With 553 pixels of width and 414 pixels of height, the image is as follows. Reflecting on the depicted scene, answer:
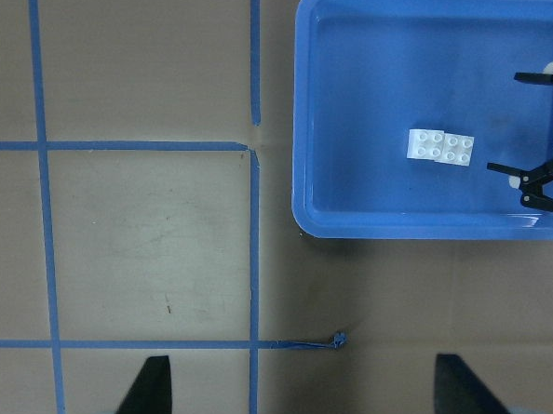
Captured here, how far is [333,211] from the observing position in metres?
0.50

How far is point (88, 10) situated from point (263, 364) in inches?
18.06

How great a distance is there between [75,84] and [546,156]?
0.54m

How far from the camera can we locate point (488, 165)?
48.1cm

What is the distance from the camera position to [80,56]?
47.9cm

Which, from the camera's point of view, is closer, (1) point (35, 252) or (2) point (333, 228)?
(2) point (333, 228)

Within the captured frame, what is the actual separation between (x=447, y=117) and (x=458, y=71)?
52mm

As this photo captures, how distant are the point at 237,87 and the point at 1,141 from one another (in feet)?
0.92

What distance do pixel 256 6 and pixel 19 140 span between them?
1.020ft

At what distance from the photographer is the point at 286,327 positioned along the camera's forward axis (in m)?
0.53

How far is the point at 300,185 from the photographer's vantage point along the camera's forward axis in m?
0.47

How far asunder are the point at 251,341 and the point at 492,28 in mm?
455

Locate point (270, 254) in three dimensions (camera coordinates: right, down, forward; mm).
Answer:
(-7, 57, 513)

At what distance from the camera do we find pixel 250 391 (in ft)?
1.78

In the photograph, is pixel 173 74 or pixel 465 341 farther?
pixel 465 341

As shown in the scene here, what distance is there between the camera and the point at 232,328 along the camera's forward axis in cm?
52.8

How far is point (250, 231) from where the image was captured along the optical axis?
0.51 m

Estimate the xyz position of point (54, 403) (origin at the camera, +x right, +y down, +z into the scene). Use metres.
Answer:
(-0.280, 0.248, 0.542)

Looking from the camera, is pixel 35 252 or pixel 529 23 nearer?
pixel 529 23

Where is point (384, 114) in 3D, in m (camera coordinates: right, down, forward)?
(0.122, -0.104, 0.486)

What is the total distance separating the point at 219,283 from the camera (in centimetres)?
51.9
